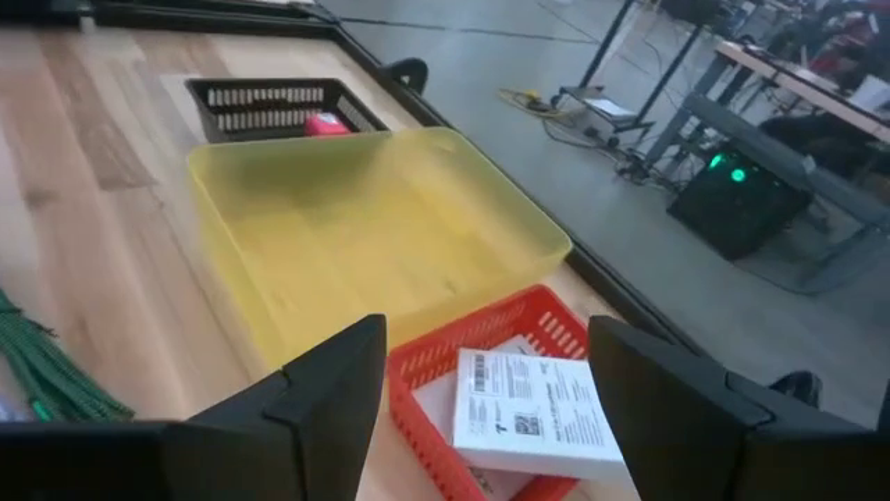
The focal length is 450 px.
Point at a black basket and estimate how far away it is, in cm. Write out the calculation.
Pixel: (252, 109)
Edges: (199, 111), (364, 106)
Apparent size = sqrt((364 - 199)**2 + (111 - 106)**2) = 165 px
True size ~ 15.6 cm
Depth = focal length * true size / apparent size = 450 * 15.6 / 165 = 42.5 cm
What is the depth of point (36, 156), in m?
0.35
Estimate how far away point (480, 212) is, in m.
0.46
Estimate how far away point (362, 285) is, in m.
0.36
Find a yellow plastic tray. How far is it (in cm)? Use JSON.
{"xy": [363, 223], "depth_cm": 41.7}
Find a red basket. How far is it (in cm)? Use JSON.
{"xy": [533, 315], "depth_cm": 35.0}
